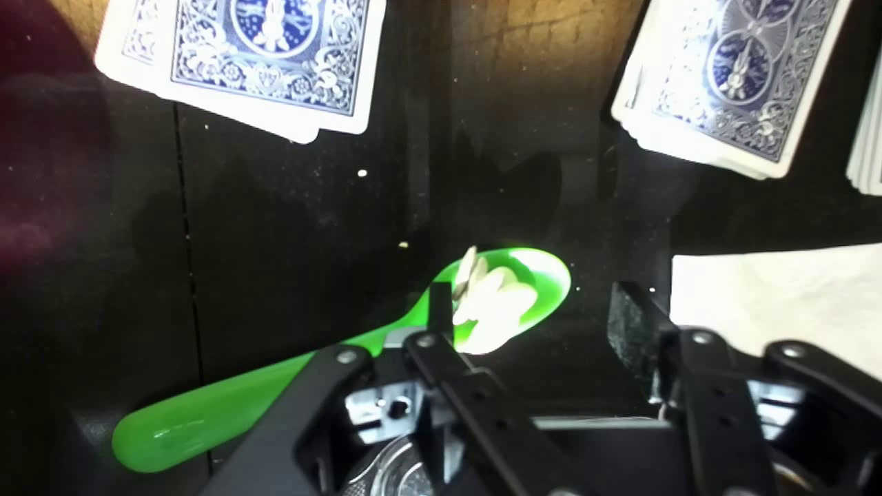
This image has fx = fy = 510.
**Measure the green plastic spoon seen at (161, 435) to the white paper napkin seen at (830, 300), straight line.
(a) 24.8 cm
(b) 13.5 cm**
(a)

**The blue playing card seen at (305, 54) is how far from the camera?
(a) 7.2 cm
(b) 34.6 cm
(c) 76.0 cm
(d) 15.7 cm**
(d)

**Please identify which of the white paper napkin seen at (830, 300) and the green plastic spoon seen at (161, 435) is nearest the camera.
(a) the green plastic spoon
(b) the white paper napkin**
(a)

